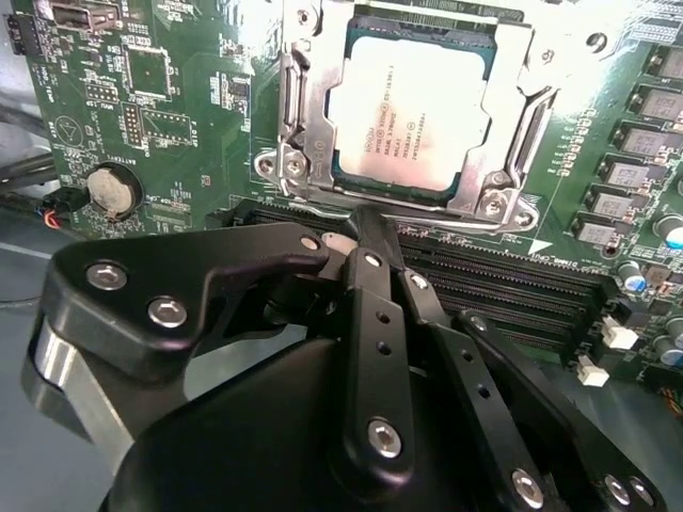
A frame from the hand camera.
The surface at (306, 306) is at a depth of 4 in.
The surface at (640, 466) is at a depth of 6 in.
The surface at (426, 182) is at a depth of 6 in.
